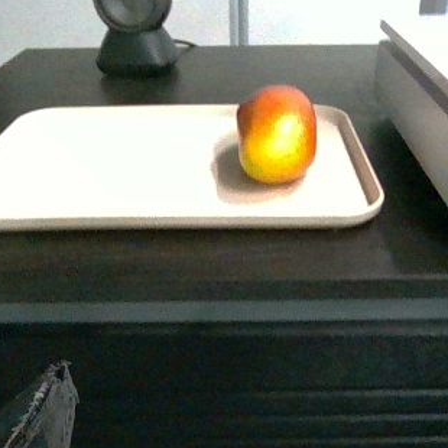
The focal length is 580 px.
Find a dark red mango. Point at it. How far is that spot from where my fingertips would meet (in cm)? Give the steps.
Where the fingertips would meet: pixel (304, 374), depth ≈ 10.0 cm
Dark red mango: pixel (278, 133), depth ≈ 40.2 cm
Forward = object depth − fingertip depth = 40.2 − 10.0 = 30.2 cm
Right of the fingertips ≈ 0.8 cm
Down from the fingertips ≈ -9.8 cm
Straight-line distance = √(forward² + right² + down²) = √(30.2² + 0.8² + (-9.8)²) = 31.8 cm
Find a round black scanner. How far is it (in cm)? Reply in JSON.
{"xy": [135, 15], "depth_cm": 68.1}
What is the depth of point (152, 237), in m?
0.372
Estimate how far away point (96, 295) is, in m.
0.333
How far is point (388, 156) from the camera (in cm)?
47.4
